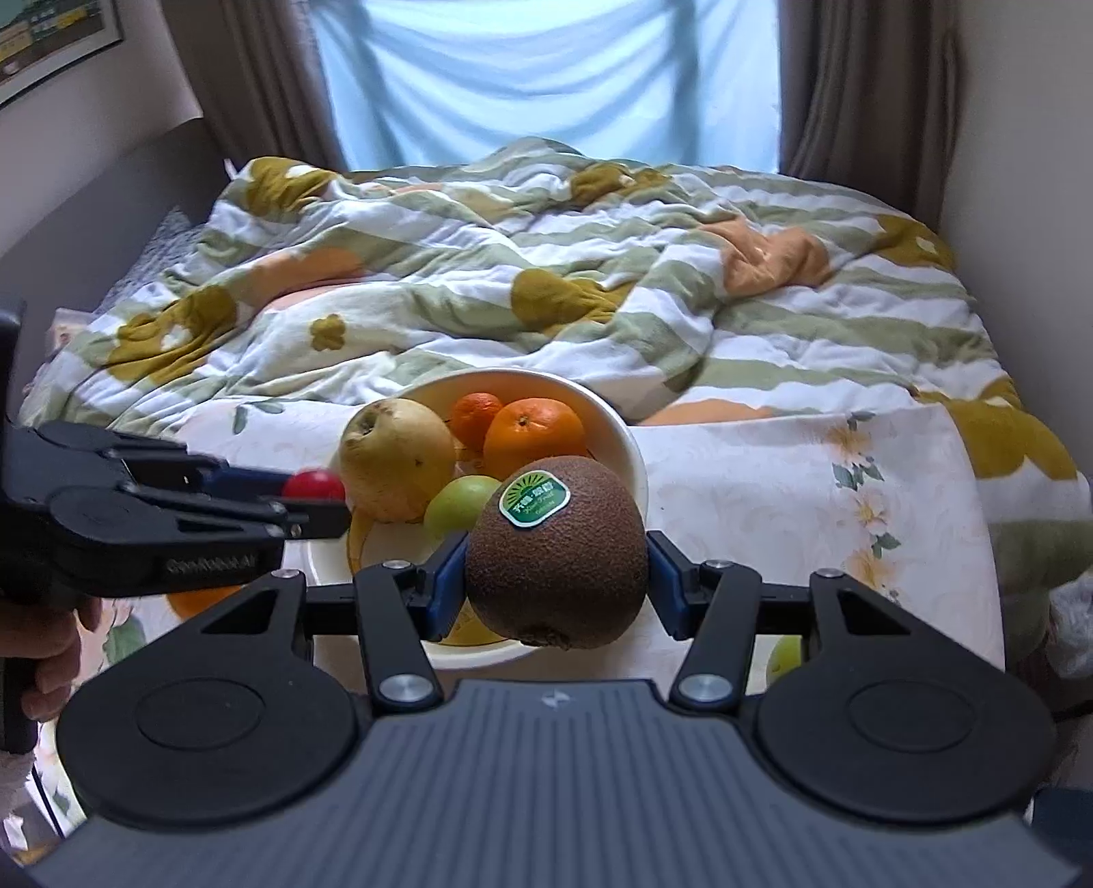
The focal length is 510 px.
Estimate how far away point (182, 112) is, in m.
1.08
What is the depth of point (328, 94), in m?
1.16
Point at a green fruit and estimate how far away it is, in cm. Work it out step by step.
Location: (453, 510)
Endpoints: (429, 536), (489, 476)
Size in pixels = sqrt((489 - 429)^2 + (536 - 476)^2) = 85 px
Real size ≈ 4.3 cm
Distance = focal length * real size / size in pixels = 510 * 4.3 / 85 = 25.8 cm
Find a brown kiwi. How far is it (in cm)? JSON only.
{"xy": [567, 580], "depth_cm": 11.0}
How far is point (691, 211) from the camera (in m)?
0.85
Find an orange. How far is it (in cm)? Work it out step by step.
Location: (529, 429)
Endpoints: (484, 447), (580, 419)
Size in pixels = sqrt((580 - 484)^2 + (447 - 419)^2) = 100 px
Real size ≈ 5.6 cm
Distance = focal length * real size / size in pixels = 510 * 5.6 / 100 = 28.6 cm
